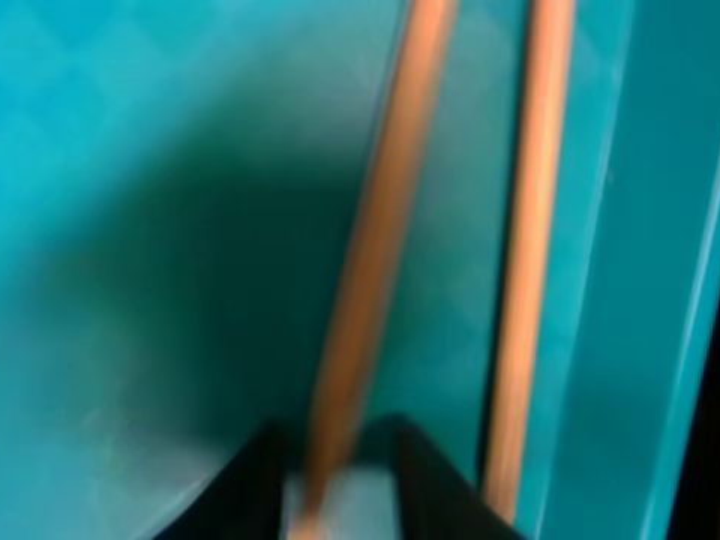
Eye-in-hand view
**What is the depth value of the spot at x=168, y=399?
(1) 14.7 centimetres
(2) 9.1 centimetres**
(2) 9.1 centimetres

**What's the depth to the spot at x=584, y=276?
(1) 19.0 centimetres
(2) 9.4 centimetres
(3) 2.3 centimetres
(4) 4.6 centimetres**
(2) 9.4 centimetres

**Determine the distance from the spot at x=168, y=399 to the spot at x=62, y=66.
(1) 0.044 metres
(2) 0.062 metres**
(2) 0.062 metres

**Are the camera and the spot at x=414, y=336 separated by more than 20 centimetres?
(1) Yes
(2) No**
(2) No

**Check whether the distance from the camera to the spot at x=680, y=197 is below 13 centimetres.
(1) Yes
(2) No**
(1) Yes

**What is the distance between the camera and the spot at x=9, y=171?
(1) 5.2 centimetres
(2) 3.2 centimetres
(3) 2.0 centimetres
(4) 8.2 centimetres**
(4) 8.2 centimetres

